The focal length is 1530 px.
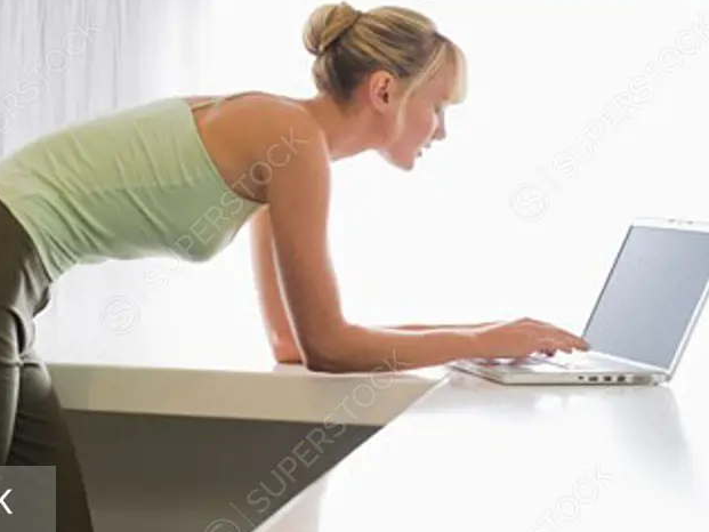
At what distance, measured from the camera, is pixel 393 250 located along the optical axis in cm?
421

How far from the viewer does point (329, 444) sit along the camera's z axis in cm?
213

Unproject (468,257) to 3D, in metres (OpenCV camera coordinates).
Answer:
(0.31, -0.02, 4.19)

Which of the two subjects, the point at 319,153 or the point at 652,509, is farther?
the point at 319,153

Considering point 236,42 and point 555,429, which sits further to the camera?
point 236,42

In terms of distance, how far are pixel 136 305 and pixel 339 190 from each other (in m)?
0.68

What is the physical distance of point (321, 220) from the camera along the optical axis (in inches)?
72.9

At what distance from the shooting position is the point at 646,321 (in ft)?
6.75

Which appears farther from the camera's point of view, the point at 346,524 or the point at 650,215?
the point at 650,215

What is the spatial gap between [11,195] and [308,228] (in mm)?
363

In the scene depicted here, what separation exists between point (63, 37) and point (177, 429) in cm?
196

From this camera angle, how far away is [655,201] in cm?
412

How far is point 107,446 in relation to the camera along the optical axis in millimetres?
2263

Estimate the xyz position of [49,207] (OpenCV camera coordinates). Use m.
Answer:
(-0.37, -0.07, 1.86)

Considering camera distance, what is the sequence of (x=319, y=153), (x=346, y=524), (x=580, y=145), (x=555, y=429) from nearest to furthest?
(x=346, y=524) → (x=555, y=429) → (x=319, y=153) → (x=580, y=145)

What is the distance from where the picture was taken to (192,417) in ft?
6.84

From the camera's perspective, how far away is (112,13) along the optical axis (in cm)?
394

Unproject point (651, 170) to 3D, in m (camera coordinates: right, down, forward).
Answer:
(0.79, -0.25, 4.11)

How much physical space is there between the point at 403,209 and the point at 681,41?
857 millimetres

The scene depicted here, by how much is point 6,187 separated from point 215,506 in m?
0.64

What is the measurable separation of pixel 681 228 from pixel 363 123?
457 millimetres

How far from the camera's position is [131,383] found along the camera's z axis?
78.6 inches

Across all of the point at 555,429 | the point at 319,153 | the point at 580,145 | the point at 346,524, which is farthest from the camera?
the point at 580,145
